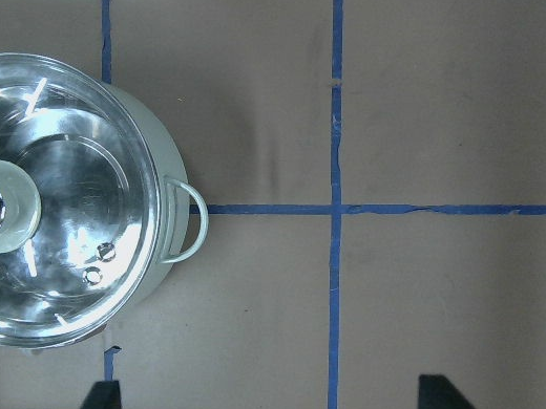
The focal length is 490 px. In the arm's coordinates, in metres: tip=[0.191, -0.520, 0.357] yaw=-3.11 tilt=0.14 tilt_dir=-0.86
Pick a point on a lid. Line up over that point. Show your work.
Lid: at (71, 265)
Going straight down, the gripper lands at: (274, 266)
Error right in the image ~ -0.204 m
Error up in the image ~ 0.009 m
Image right, in the arm's axes = (cos(yaw), sin(yaw)) = (cos(-3.11), sin(-3.11)) = (-1.000, -0.032)
Image up, in the arm's axes = (-sin(yaw), cos(yaw)) = (0.032, -1.000)
Move = error right * image right + error up * image up = -0.204 * (-1.000, -0.032) + 0.009 * (0.032, -1.000) = (0.204, -0.002) m
Goal = tip + move = (0.191, -0.520) + (0.204, -0.002) = (0.395, -0.522) m
Distance to move = sqrt(0.204**2 + (-0.002)**2) = 0.204 m
Lined up already (within 0.02 m)? 0.204 >= 0.02, so no
